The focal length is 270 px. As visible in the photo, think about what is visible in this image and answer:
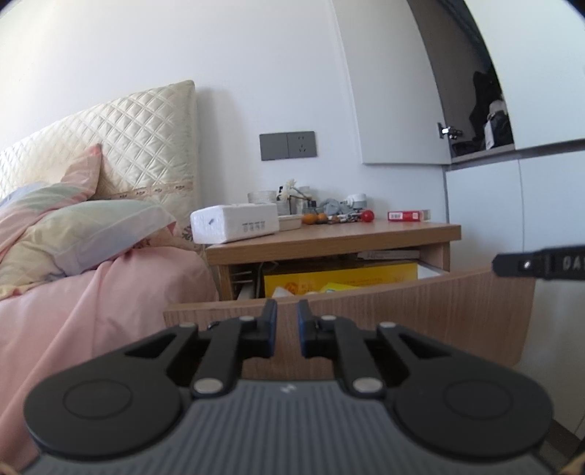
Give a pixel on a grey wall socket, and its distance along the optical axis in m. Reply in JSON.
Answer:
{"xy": [287, 145], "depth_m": 0.807}

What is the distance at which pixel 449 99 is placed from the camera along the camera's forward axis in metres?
0.794

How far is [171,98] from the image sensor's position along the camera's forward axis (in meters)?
0.653

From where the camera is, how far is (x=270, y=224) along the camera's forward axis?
0.490m

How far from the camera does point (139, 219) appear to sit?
44.3cm

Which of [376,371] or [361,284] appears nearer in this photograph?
[376,371]

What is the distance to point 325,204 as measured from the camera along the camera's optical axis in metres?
0.764

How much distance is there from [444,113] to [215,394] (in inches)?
42.49

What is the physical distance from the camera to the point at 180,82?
2.226 ft

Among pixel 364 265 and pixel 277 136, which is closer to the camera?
pixel 364 265

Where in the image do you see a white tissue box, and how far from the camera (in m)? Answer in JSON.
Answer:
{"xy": [234, 223], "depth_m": 0.420}

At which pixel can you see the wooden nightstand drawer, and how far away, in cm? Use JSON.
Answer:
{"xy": [421, 307], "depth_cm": 21.0}

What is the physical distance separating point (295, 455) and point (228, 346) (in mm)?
48

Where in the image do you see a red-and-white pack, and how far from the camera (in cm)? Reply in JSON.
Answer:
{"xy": [408, 216], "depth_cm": 53.8}

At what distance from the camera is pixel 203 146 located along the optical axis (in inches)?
30.91

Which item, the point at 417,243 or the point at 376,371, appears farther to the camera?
the point at 417,243

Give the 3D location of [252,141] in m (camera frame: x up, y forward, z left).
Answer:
(0.317, 0.798, 0.119)

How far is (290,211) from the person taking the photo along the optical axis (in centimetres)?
78.6

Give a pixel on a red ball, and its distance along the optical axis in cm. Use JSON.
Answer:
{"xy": [368, 216], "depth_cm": 61.7}

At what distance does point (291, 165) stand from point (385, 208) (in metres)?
0.340

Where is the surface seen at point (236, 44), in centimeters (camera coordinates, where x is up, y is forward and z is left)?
(69.4, 74.5, 18.8)

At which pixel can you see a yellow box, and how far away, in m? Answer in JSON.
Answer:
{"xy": [340, 280], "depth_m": 0.433}

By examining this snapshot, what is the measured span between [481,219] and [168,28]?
1.290m
